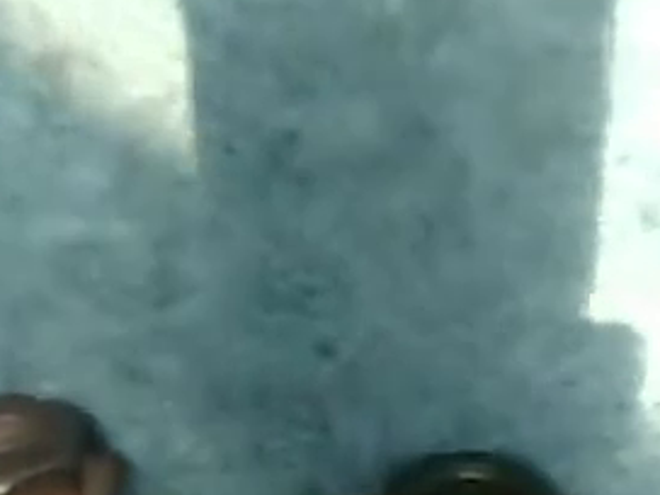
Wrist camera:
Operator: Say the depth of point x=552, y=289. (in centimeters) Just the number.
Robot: 10.6
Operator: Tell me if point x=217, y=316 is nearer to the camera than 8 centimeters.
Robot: no
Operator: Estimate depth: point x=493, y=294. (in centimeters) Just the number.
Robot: 10.7
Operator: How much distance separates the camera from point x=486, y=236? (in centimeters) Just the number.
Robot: 10.5
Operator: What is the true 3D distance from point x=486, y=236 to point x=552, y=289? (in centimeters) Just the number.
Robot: 0.9
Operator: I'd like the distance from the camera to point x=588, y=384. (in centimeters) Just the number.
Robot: 10.9
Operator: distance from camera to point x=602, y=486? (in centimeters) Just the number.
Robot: 11.4
